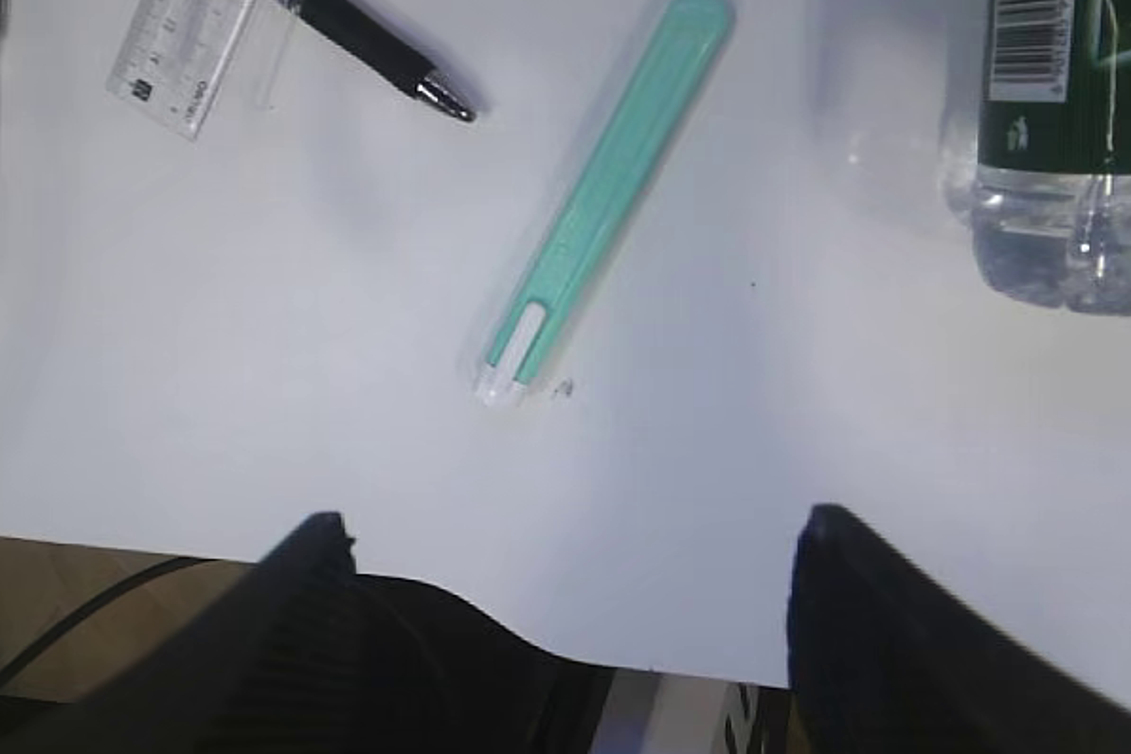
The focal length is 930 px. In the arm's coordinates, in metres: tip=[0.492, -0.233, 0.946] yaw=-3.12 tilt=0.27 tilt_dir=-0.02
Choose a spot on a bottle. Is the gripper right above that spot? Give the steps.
Bottle: pixel (1075, 205)
Going straight down, the gripper lands at: (705, 219)
Offset right in the picture ≈ 0.077 m
Offset up in the picture ≈ 0.023 m
Picture right, in the arm's axes = (cos(yaw), sin(yaw)) = (cos(-3.12), sin(-3.12)) = (-1.000, -0.022)
Picture up, in the arm's axes = (-sin(yaw), cos(yaw)) = (0.022, -1.000)
Move = offset right * picture right + offset up * picture up = 0.077 * (-1.000, -0.022) + 0.023 * (0.022, -1.000) = (-0.076, -0.025) m
New position = tip + move = (0.492, -0.233) + (-0.076, -0.025) = (0.416, -0.258) m
Distance to move = sqrt((-0.076)^2 + (-0.025)^2) = 0.080 m
Lined up (within 0.02 m)? 0.080 >= 0.02, so no
